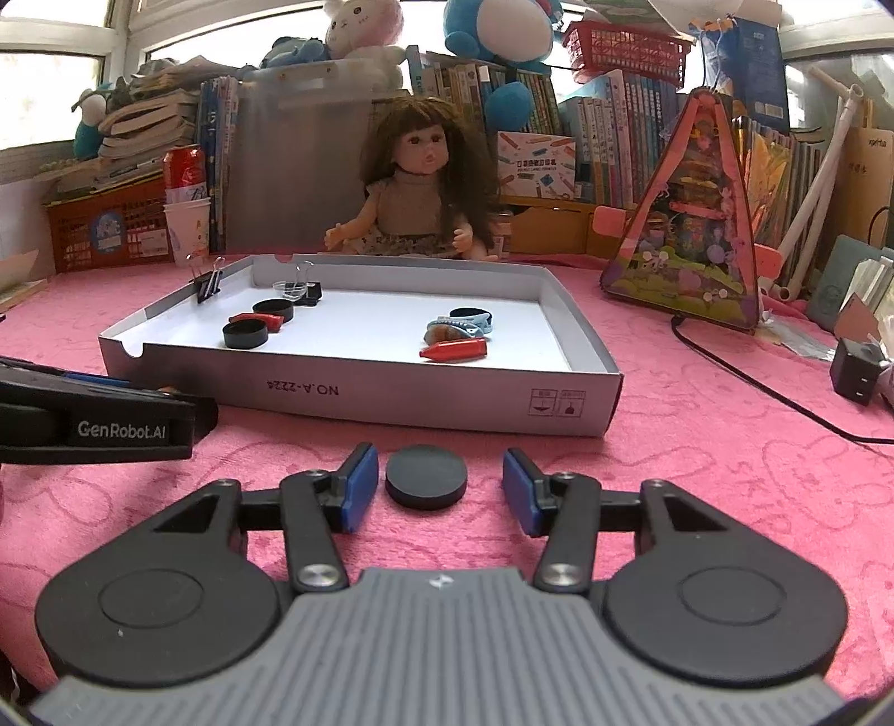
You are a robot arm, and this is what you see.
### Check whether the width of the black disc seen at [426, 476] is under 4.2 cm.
Yes.

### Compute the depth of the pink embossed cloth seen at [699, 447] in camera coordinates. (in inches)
About 7.4 in.

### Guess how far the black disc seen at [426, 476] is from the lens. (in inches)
About 5.9 in.

